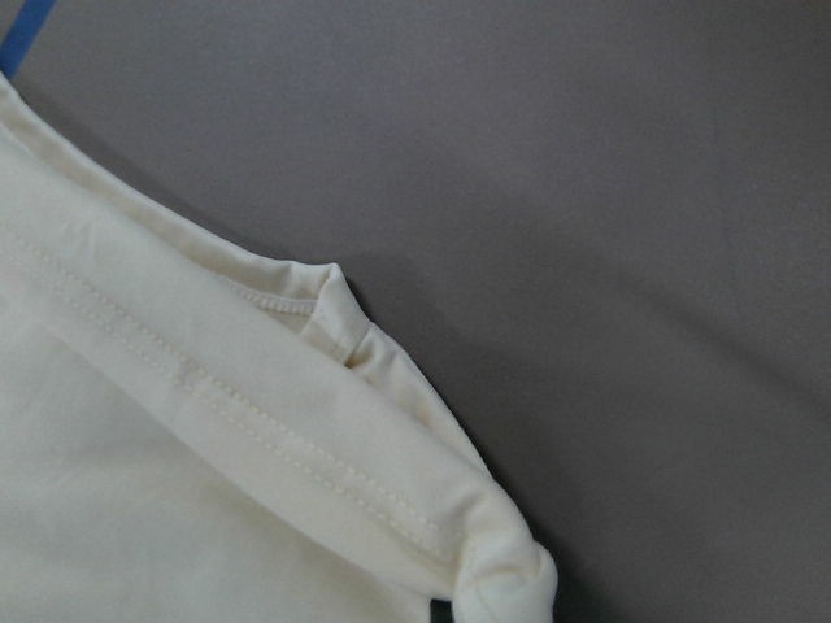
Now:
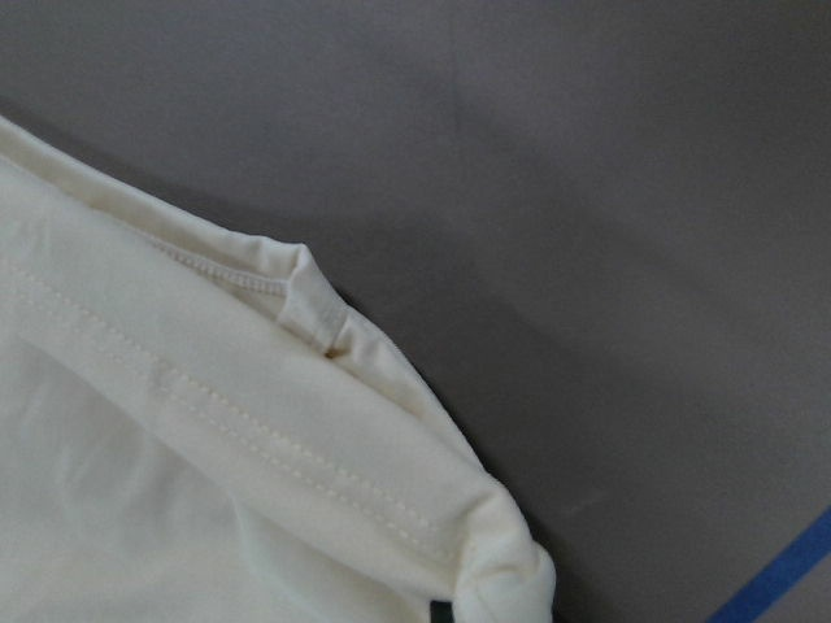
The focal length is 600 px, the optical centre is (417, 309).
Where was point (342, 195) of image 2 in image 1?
[618, 345]
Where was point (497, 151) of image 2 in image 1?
[787, 294]
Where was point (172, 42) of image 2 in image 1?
[431, 203]
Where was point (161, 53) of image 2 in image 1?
[421, 215]
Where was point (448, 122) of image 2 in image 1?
[731, 267]
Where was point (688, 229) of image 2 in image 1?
out of view
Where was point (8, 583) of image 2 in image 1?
out of view
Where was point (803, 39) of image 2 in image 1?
out of view
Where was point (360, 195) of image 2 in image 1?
[638, 345]
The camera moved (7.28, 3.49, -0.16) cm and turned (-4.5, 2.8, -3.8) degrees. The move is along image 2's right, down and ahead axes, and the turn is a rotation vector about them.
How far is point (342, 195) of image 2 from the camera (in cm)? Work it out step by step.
Same point in image 1: (618, 345)
Lens distortion: small
Corrected for the turn = (618, 345) rotated by (4.5, -2.8, 3.8) degrees = (584, 310)
Shift in x = 584 - 342 = 242 px
Pixels from centre = 584 - 417 = 167 px
Depth = (focal length * move right - pixels from centre * move ahead) / shift = (600 * 7.28 - 167 * (-0.16)) / 242 = (4368 - (-26.72)) / 242 = 4394.72 / 242 = 18.2 cm
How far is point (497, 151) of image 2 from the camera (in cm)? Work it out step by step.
Same point in image 1: (787, 294)
Lens distortion: small
Corrected for the turn = (787, 294) rotated by (4.5, -2.8, 3.8) degrees = (751, 271)
Shift in x = 751 - 497 = 254 px
Pixels from centre = 751 - 417 = 334 px
Depth = (focal length * move right - pixels from centre * move ahead) / shift = (600 * 7.28 - 334 * (-0.16)) / 254 = (4368 - (-53.44)) / 254 = 4421.44 / 254 = 17.4 cm
